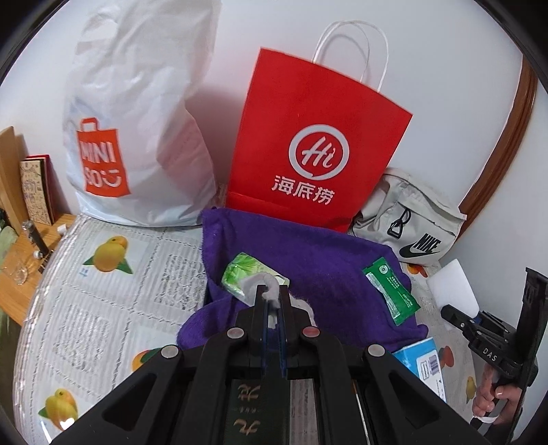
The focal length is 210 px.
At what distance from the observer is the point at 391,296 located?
12.19 inches

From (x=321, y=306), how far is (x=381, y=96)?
30.4cm

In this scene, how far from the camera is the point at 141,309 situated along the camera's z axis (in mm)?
208

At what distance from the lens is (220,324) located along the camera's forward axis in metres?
0.216

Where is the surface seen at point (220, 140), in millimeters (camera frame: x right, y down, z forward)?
(-92, -178, 349)

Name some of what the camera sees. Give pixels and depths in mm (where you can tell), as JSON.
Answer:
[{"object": "green sachet", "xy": [390, 291], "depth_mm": 314}, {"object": "green tissue pack", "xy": [239, 270], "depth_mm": 257}, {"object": "fruit-print tablecloth", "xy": [102, 308], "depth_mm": 187}, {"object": "white sponge block", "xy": [451, 287]}, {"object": "white plastic bag", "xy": [136, 119], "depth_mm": 148}, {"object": "purple towel", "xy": [308, 259], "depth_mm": 337}]

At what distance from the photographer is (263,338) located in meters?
0.071

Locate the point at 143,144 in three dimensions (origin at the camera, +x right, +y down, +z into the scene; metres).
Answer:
(-0.126, -0.093, 0.166)

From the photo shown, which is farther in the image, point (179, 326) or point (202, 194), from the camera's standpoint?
point (202, 194)

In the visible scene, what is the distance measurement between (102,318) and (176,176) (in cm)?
19.9

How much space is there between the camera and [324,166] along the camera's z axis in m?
0.280

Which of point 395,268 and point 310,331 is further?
point 395,268

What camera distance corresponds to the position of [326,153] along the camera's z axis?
0.265 meters

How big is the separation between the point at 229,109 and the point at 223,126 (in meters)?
0.034

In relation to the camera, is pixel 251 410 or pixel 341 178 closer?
pixel 251 410

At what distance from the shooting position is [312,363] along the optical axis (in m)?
0.063

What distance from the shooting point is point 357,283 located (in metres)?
0.330

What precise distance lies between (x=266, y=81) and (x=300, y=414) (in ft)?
1.288
